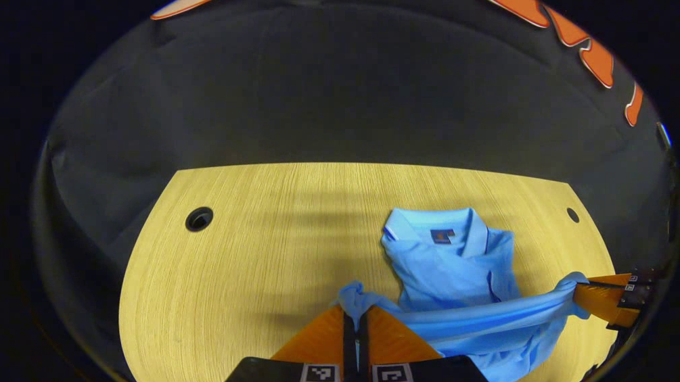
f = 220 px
Euclidean the wooden table near (247,271)–the light blue polo shirt near (457,271) ... 29 cm.
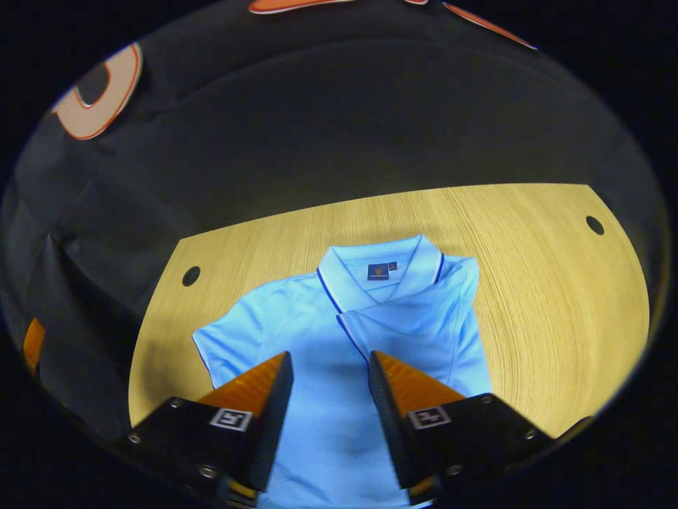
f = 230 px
Euclidean the spot at (438,231)–the spot at (155,232) ... 58 cm.
